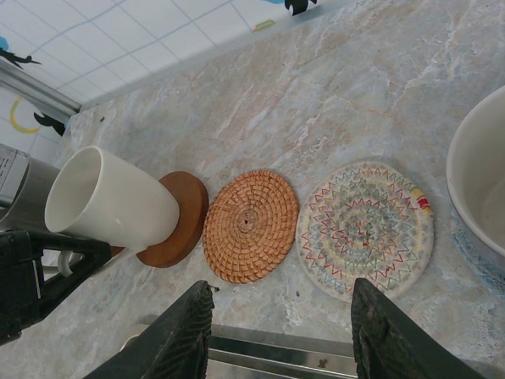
Relative to the gripper, how far over to the left or right is the white cup?
Answer:
Left 14.2 cm.
How far would my fingertips travel in a straight line to get to the grey bowl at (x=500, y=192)?
Answer:
17.3 cm.
Sighting down the gripper, is the orange woven coaster at (x=251, y=225) within 5 cm of that line?
Answer:
No.
gripper has to go left to reach the round brown wooden coaster at (x=182, y=214)?
Answer:
Yes.
Need the left-right offset of the pale zigzag-patterned coaster at (x=366, y=228) wrt the fingertips.
Answer:
Right 6.4 cm.
How much more forward travel do the fingers need to be level with the pale zigzag-patterned coaster at (x=366, y=228)?
Answer:
13.4 cm.
